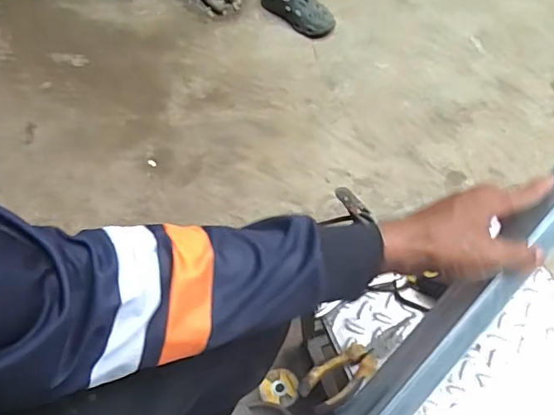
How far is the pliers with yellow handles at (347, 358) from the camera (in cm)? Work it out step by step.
Endpoints: (315, 406), (410, 322)
True size ~ 14.7 cm
Size in pixels = sqrt((410 - 315)**2 + (406 - 322)**2) = 127 px
Focal length ~ 520 px
Distance = focal length * true size / size in pixels = 520 * 14.7 / 127 = 60.2 cm
